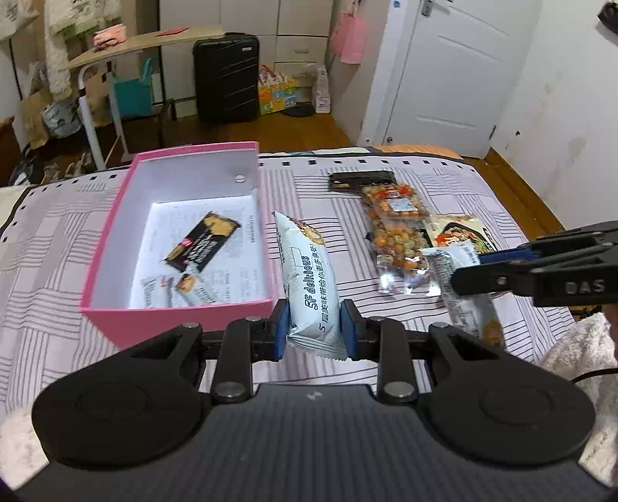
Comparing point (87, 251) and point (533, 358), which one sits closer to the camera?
point (533, 358)

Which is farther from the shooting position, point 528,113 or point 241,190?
point 528,113

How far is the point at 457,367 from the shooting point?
0.216 ft

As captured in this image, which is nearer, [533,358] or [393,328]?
[393,328]

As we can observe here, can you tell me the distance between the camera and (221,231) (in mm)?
428

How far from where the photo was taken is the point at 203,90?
1352 millimetres

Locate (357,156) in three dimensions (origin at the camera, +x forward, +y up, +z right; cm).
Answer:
(63.6, 19.4, 10.3)

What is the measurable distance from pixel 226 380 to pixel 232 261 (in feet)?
1.182

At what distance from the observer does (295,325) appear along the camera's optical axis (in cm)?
14.0

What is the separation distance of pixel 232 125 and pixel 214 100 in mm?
196

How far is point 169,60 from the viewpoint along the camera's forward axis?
1272 millimetres

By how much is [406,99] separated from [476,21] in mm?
651

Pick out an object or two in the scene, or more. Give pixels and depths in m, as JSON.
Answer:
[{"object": "open pink box", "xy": [116, 231], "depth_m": 0.319}, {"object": "white door", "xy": [455, 69], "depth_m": 1.235}, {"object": "black cracker pack", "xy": [201, 241], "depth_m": 0.409}, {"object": "small pale pack", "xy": [185, 287], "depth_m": 0.344}, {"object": "dark bar", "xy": [361, 179], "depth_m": 0.517}, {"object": "folding desk", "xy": [127, 46], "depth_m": 0.649}]

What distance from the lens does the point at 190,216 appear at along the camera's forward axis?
1.517 feet

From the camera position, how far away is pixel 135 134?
1.265 metres

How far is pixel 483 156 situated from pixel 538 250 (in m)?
2.028

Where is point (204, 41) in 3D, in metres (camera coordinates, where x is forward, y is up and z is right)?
(1.163, 1.043, -0.558)

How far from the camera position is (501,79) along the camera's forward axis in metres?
1.289
